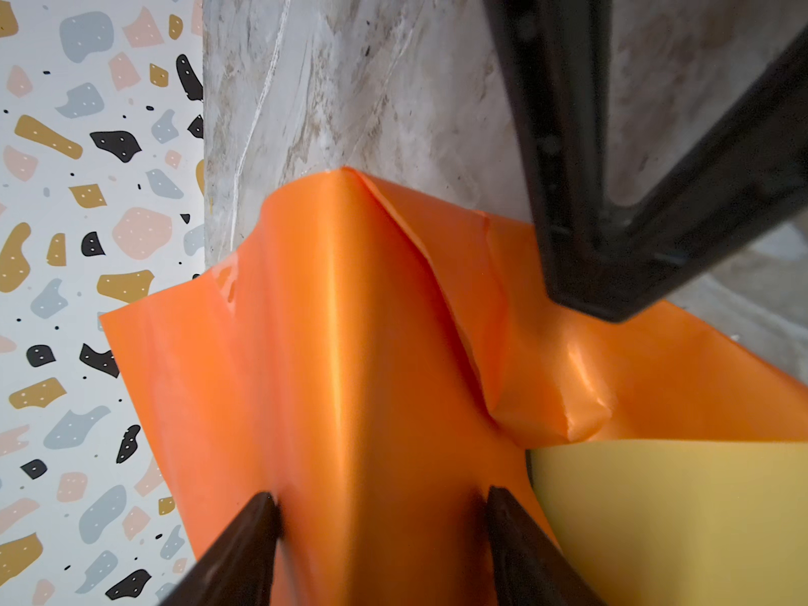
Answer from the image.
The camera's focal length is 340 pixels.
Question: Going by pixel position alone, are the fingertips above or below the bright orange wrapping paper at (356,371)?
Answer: Below.

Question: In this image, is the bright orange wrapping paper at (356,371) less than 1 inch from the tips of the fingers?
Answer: Nope.

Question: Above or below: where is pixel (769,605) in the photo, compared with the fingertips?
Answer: Below.

